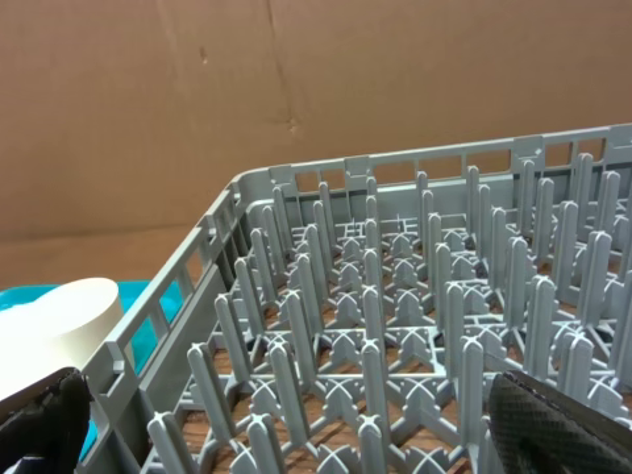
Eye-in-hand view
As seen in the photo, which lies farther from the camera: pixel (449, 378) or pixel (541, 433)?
pixel (449, 378)
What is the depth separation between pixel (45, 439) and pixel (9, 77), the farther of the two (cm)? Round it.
53 cm
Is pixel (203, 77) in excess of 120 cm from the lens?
no
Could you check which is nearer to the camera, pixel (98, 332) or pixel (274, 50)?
pixel (98, 332)
